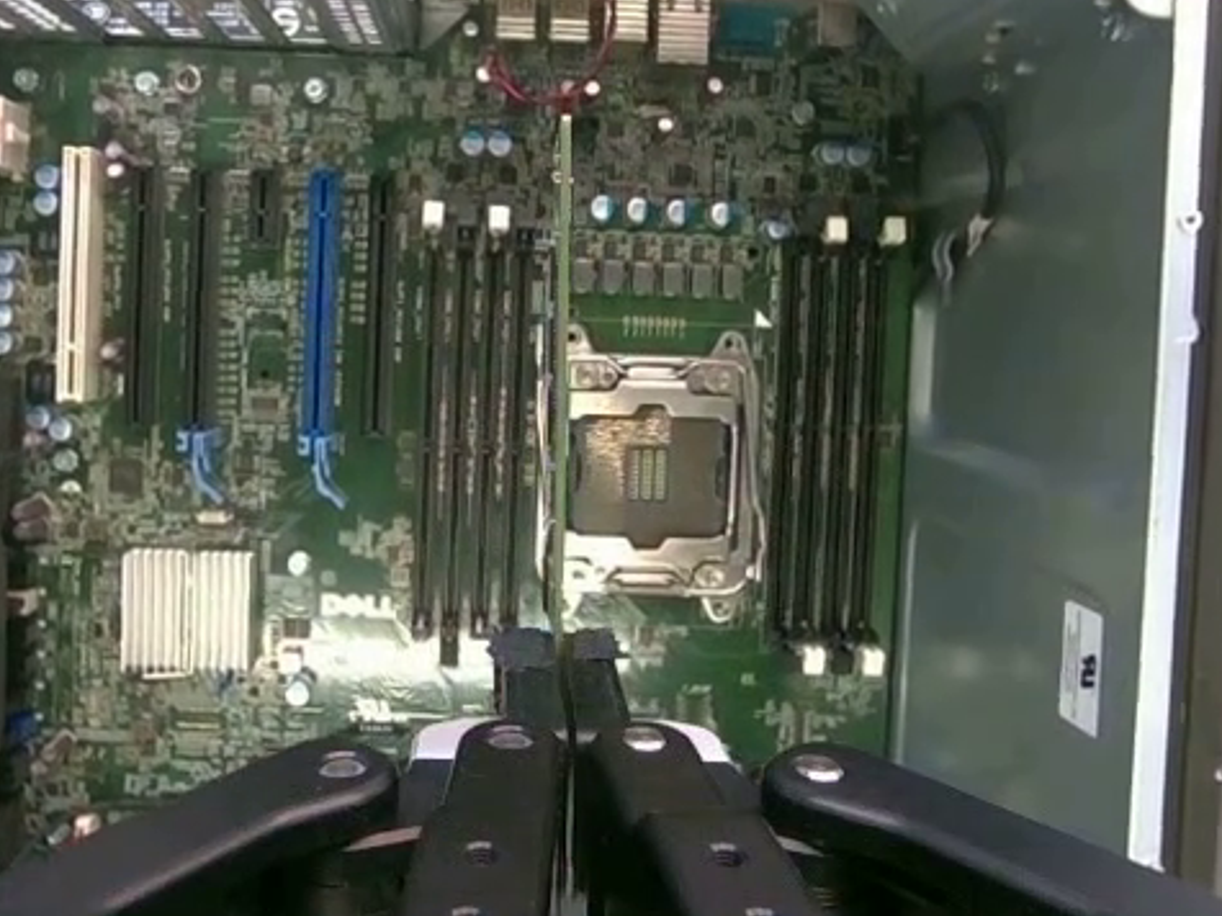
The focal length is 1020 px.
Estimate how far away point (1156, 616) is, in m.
0.213
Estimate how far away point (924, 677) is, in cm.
34.3
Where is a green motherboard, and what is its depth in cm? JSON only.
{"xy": [284, 526], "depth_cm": 35.7}
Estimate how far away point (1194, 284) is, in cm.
21.1
